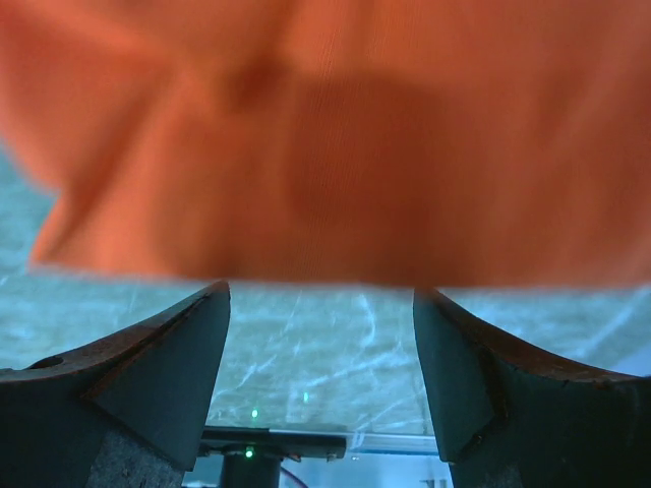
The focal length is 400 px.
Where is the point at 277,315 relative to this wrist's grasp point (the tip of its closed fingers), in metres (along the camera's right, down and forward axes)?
(-0.024, 0.019, 0.055)

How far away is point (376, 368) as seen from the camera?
25.8cm

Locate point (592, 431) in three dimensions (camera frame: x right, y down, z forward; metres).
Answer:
(0.033, 0.024, 0.050)

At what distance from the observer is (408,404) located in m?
0.319

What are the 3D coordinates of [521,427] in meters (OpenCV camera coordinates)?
(0.029, 0.029, 0.062)

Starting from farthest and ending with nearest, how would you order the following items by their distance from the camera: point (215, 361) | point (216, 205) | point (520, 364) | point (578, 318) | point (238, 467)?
point (238, 467), point (578, 318), point (215, 361), point (216, 205), point (520, 364)

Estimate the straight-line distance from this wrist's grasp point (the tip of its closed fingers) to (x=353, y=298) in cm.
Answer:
4.1

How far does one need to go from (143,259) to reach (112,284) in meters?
0.096

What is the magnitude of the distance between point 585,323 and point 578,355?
4.4 cm

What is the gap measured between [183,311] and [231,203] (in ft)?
0.112

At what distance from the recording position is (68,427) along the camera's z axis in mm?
60

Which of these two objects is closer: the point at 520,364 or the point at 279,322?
the point at 520,364

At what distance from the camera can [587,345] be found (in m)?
0.220

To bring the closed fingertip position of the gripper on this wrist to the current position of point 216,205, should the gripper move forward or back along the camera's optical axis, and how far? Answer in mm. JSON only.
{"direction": "back", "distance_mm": 48}

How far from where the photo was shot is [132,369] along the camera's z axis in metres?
0.078

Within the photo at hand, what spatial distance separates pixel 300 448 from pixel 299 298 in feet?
1.055

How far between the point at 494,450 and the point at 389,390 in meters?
0.233

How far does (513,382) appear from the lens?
65 millimetres

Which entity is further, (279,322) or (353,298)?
(279,322)

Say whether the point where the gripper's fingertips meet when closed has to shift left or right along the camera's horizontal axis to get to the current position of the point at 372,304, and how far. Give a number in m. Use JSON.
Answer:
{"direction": "right", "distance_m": 0.024}

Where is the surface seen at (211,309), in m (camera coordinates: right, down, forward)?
(-0.039, 0.021, 0.126)

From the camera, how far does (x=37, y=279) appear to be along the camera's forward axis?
0.602 ft

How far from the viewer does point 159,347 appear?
90 mm

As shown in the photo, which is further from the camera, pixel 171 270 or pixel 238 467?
pixel 238 467

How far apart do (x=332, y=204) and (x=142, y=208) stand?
0.047m

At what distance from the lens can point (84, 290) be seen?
0.623ft

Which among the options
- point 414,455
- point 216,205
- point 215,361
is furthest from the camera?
point 414,455
